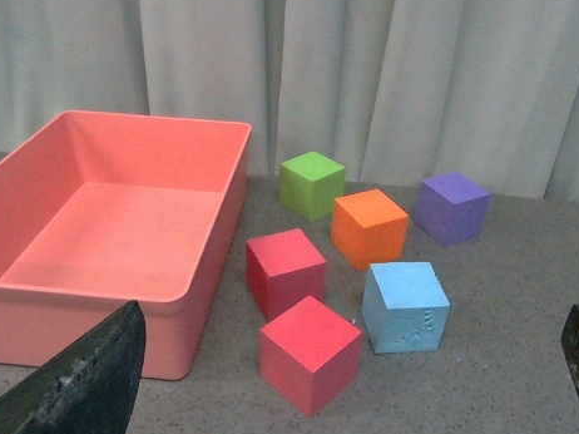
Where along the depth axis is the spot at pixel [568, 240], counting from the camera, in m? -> 0.632 metres
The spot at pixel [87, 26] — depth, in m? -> 0.655 metres
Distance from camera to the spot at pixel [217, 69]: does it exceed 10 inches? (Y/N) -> Y
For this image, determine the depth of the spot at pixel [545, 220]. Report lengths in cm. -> 67.1 centimetres
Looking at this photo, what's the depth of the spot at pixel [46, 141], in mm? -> 602 millimetres
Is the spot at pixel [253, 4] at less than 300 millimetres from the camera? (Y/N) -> N
